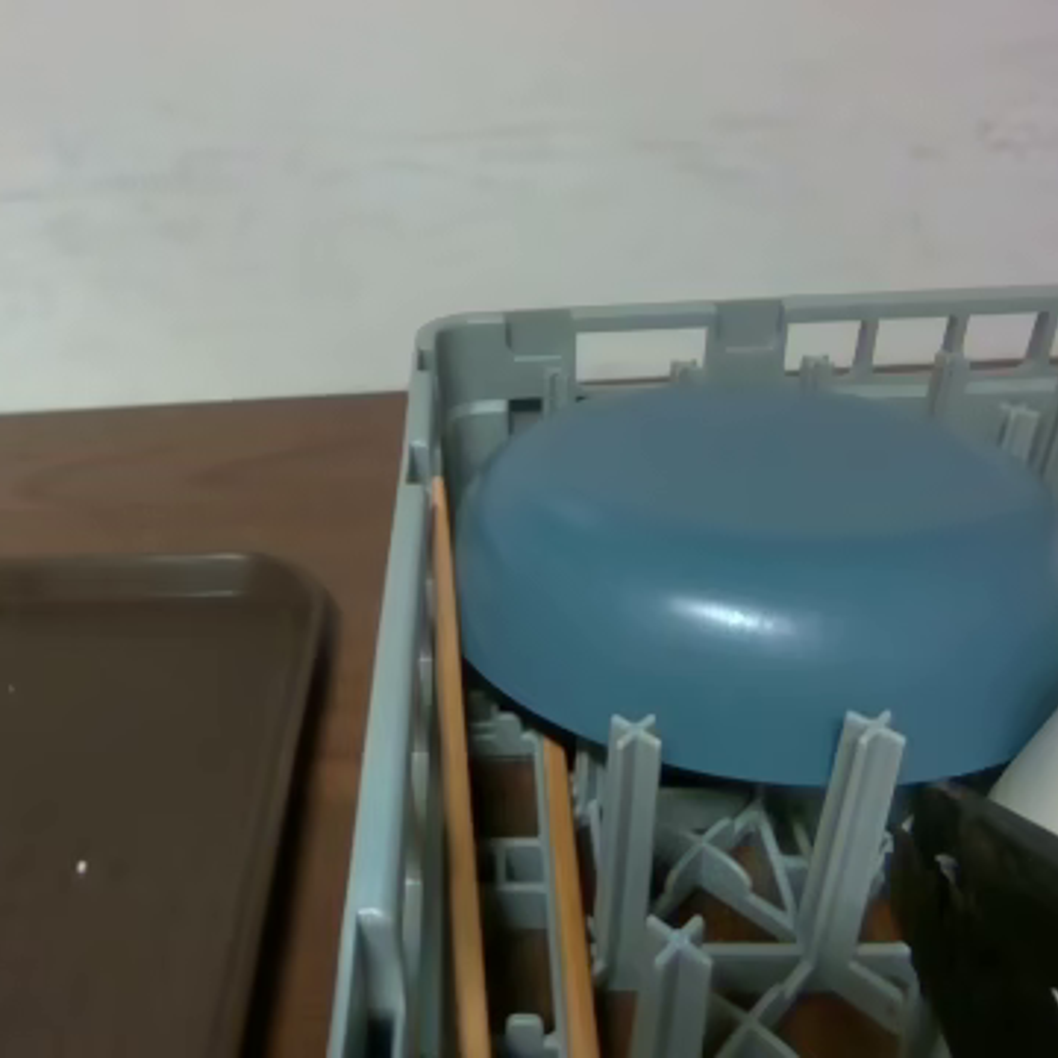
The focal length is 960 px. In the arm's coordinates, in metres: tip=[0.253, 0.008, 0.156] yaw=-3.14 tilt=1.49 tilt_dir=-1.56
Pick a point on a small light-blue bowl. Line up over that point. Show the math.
Small light-blue bowl: pixel (762, 562)
Where the gripper would land: below the image
Offset right in the image ≈ 0.082 m
Offset up in the image ≈ 0.141 m
Image right, in the arm's axes = (cos(yaw), sin(yaw)) = (cos(-3.14), sin(-3.14)) = (-1.000, -0.002)
Image up, in the arm's axes = (-sin(yaw), cos(yaw)) = (0.002, -1.000)
Move = offset right × image right + offset up × image up = 0.082 × (-1.000, -0.002) + 0.141 × (0.002, -1.000) = (-0.082, -0.141) m
New position = tip + move = (0.253, 0.008) + (-0.082, -0.141) = (0.171, -0.133) m
Distance to move = √((-0.082)² + (-0.141)²) = 0.163 m
Lined up to begin with (within 0.02 m)? 0.163 ≥ 0.02, so no
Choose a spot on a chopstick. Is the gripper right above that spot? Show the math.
Chopstick: pixel (456, 765)
Where the gripper would land: below the image
Offset right in the image ≈ 0.001 m
Offset up in the image ≈ 0.122 m
Image right, in the arm's axes = (cos(yaw), sin(yaw)) = (cos(-3.14), sin(-3.14)) = (-1.000, -0.002)
Image up, in the arm's axes = (-sin(yaw), cos(yaw)) = (0.002, -1.000)
Move = offset right × image right + offset up × image up = 0.001 × (-1.000, -0.002) + 0.122 × (0.002, -1.000) = (-0.001, -0.122) m
New position = tip + move = (0.253, 0.008) + (-0.001, -0.122) = (0.252, -0.114) m
Distance to move = √((-0.001)² + (-0.122)²) = 0.122 m
Lined up (within 0.02 m)? 0.122 ≥ 0.02, so no
